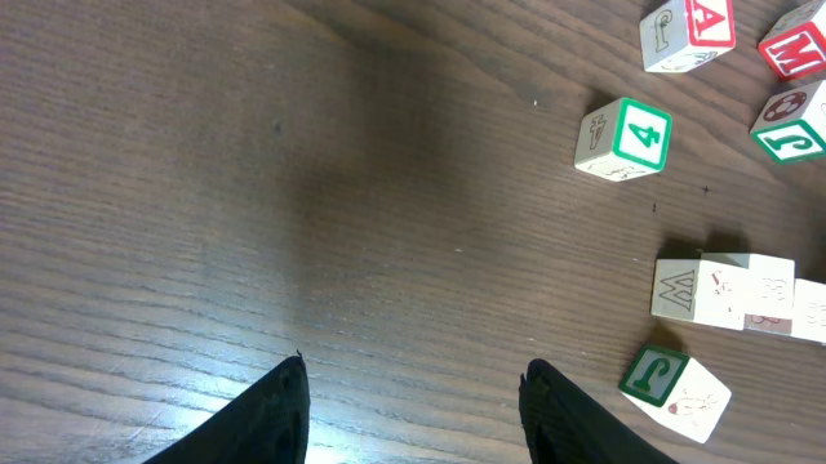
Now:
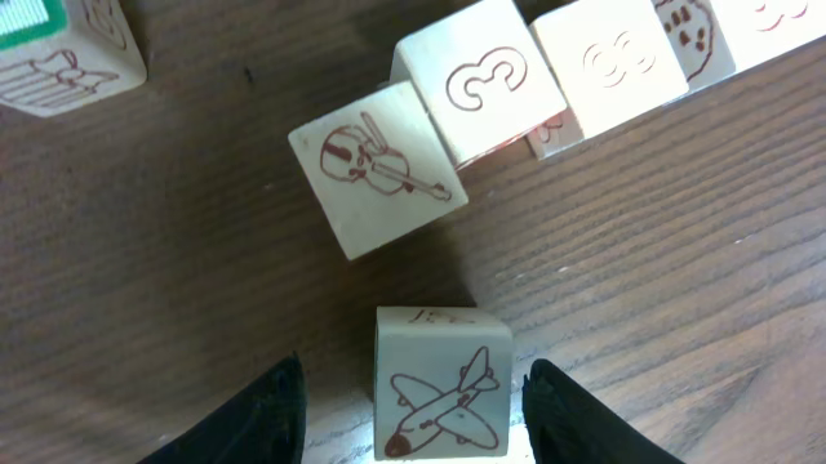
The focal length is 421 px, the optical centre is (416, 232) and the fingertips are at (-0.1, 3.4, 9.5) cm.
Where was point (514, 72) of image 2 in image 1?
[782, 293]
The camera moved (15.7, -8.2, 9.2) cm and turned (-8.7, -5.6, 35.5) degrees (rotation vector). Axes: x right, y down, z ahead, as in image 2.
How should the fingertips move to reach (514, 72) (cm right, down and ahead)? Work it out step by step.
Match in image 1: (782, 293)
Lens distortion: small
With the camera's turn undone = (782, 293) rotated by (8.7, 5.6, -35.5) degrees = (814, -31)
Parallax in x = 814 - 514 = 300 px
Pixels from centre = 814 - 416 = 398 px
Depth = (focal length × move right - pixels from centre × move ahead) / parallax = (421 × 15.7 - 398 × 9.2) / 300 = (6609.7 - 3661.6) / 300 = 2948.1 / 300 = 9.8 cm
Right of the camera = (x - centre x) × depth / focal length = (514 - 416) × 9.8 / 421 = 2.3 cm
Down from the camera = (y - centre y) × depth / focal length = (72 - 232) × 9.8 / 421 = -3.7 cm
From the fingertips = (right, down, depth) - fingertips = (2.3, -3.7, 9.8) - (-0.1, 3.4, 9.5) = (2.4, -7.1, 0.3) cm
Is that point where the fingertips would close? no
